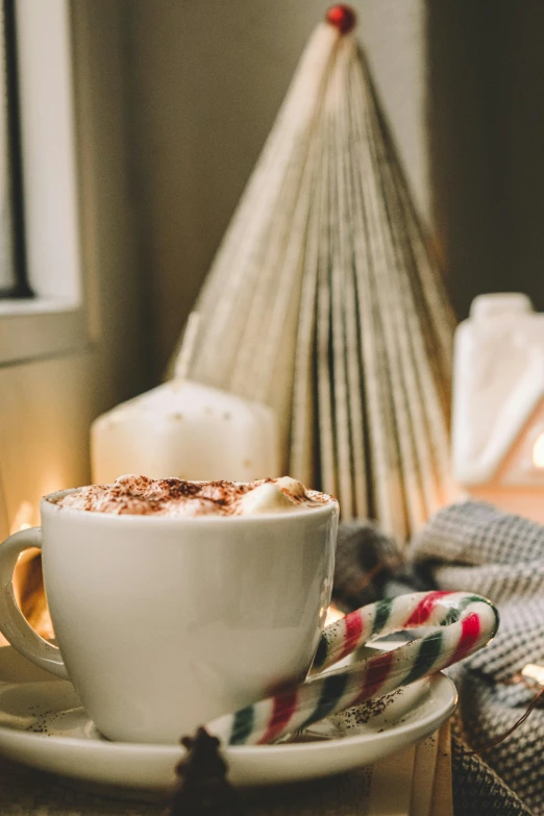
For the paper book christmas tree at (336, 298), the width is 119 mm.
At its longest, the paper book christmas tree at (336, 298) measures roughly 248 mm.
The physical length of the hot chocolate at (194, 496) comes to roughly 75 mm.
